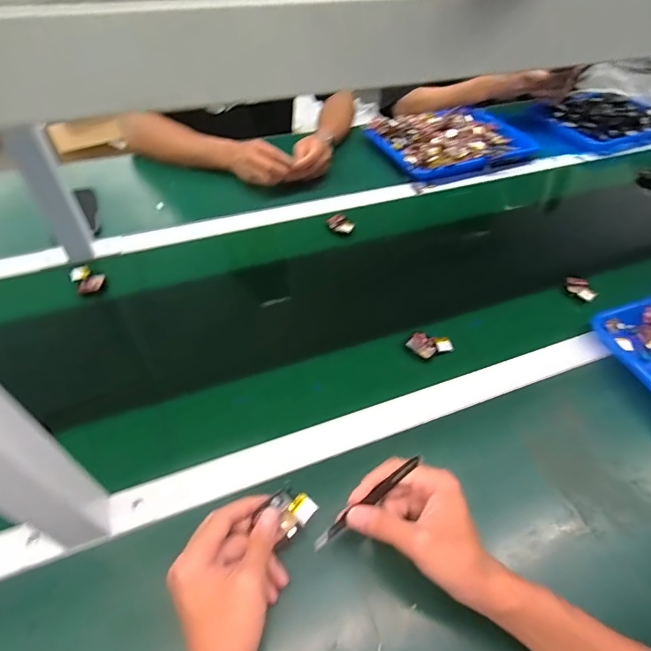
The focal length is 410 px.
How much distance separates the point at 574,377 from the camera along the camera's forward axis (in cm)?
53.0

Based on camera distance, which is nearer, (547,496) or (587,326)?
(547,496)

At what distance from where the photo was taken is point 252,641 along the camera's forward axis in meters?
0.31

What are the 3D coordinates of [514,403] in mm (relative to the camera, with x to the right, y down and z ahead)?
(222, 91, 487)

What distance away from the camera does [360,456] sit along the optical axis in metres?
0.46

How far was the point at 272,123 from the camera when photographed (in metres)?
1.09

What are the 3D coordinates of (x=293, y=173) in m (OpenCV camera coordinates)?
(-0.061, -0.287, 0.784)

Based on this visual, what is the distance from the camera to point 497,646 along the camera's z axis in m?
0.35

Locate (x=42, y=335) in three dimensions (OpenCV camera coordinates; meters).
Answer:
(-0.485, 0.017, 0.709)

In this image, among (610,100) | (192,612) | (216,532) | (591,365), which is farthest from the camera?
(610,100)

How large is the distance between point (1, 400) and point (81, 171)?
0.72m

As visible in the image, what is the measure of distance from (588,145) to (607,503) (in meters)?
0.92

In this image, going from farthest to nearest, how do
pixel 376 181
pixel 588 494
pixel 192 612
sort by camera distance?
pixel 376 181 > pixel 588 494 > pixel 192 612

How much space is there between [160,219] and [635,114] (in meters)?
1.21

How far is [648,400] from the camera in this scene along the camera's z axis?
1.736 feet

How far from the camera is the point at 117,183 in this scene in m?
0.87

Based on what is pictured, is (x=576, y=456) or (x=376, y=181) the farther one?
(x=376, y=181)

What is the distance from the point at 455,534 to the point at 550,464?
19.3 cm

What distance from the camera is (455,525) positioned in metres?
0.34

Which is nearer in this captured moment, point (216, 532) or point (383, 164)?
point (216, 532)

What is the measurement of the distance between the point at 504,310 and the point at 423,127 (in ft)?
1.60

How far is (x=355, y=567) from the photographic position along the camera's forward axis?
388 mm

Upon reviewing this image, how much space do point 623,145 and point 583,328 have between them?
717 millimetres
